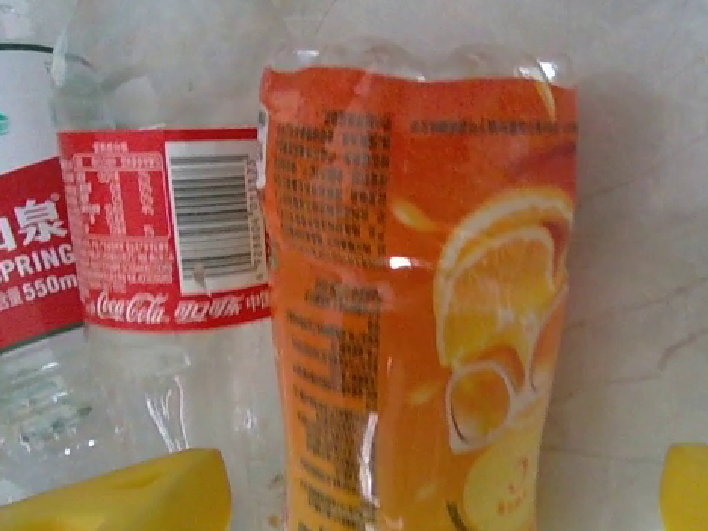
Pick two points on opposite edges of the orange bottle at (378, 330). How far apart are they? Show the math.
Physical size: about 5.3 cm
Edges: (274, 330), (562, 330)
Size in pixels = 562 - 274 = 288 px
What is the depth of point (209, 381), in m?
0.15
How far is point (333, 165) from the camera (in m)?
0.09
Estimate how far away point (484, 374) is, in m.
0.10
